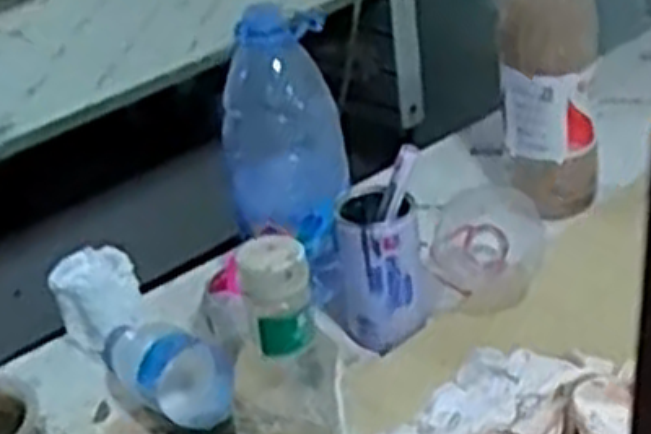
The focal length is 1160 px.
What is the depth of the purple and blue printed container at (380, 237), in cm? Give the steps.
Edges: (411, 145), (381, 355)
True size ~ 16.9 cm
Size in the image = sqrt((411 - 381)**2 + (355 - 145)**2) = 212 px
Depth = focal length * true size / size in the image = 1160 * 16.9 / 212 = 92.5 cm
